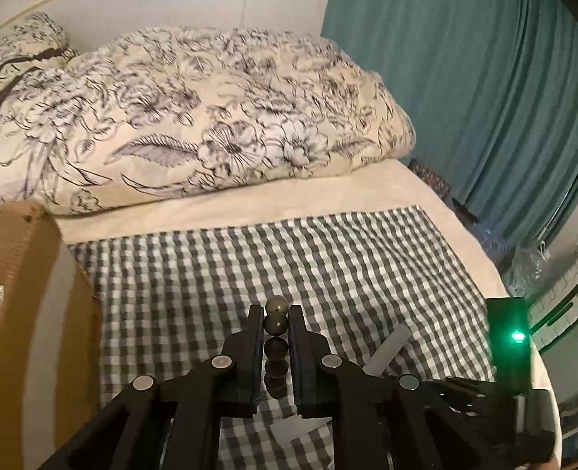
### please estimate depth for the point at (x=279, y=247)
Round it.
~32 cm

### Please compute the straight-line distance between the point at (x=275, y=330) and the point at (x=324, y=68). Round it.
~56 cm

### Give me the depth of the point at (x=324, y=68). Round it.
~48 cm

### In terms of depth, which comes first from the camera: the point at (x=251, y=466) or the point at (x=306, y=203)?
the point at (x=251, y=466)

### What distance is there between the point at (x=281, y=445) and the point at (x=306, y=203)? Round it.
~34 cm

